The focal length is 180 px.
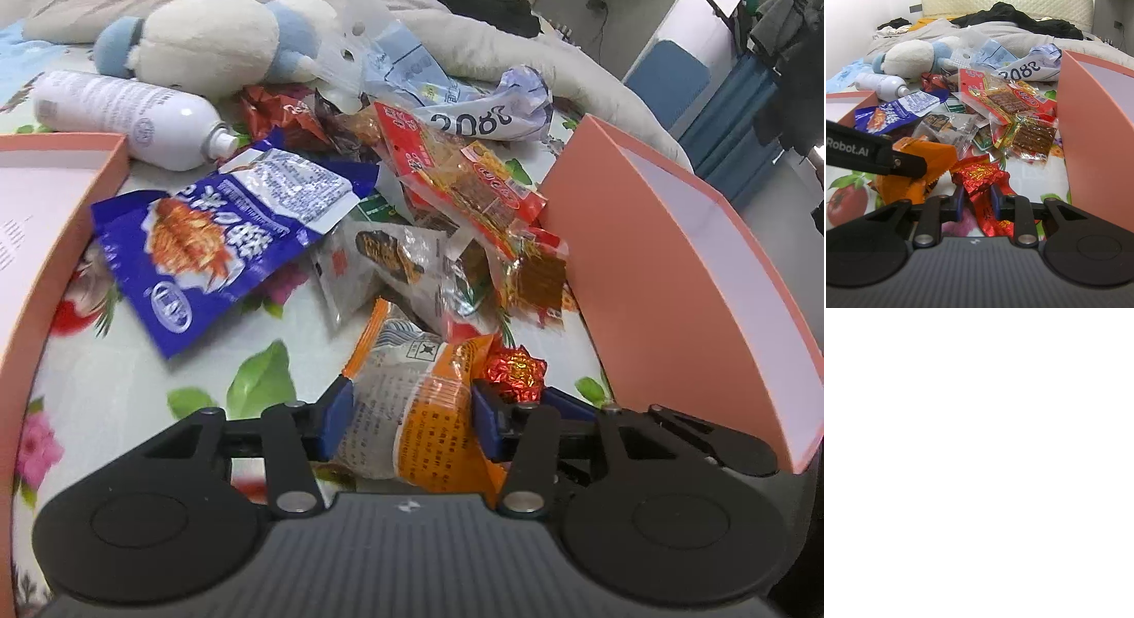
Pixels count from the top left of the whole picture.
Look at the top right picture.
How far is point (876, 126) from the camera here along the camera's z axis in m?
0.239

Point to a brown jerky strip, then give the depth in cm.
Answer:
(1032,140), 23.4 cm

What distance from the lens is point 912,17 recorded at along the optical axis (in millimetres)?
1490

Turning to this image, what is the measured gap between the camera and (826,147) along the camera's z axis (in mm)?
62

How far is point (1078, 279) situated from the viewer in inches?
1.37

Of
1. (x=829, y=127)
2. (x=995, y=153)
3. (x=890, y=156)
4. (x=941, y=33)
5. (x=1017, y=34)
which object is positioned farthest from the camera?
(x=941, y=33)

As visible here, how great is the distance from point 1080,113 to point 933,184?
18.5 cm

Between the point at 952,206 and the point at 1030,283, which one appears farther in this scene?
the point at 952,206

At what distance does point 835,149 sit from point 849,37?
181.9 cm

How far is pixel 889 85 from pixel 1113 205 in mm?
391

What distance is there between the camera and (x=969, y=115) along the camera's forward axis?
0.829 ft

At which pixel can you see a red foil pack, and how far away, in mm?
[983, 180], 152 mm

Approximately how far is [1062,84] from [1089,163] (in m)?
0.172

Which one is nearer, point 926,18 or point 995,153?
point 995,153

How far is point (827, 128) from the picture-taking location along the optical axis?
62mm

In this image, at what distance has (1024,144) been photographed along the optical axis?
230 millimetres

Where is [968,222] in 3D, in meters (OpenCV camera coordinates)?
(-0.010, 0.065, 0.158)

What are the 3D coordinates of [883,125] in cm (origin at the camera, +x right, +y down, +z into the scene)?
(-14.8, -4.3, 24.0)

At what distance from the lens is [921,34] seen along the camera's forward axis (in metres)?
0.726
